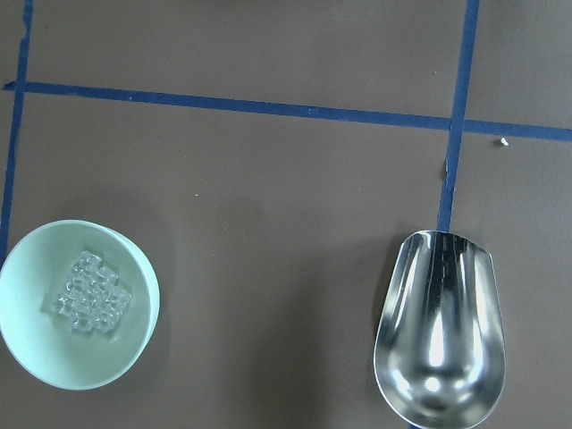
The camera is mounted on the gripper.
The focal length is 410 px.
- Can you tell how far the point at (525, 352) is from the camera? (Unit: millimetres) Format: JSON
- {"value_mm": 339}
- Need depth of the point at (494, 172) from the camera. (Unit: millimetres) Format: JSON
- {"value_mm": 338}
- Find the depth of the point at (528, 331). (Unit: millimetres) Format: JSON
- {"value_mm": 338}
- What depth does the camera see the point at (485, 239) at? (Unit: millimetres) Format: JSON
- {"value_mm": 341}
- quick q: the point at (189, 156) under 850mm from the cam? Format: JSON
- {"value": true}
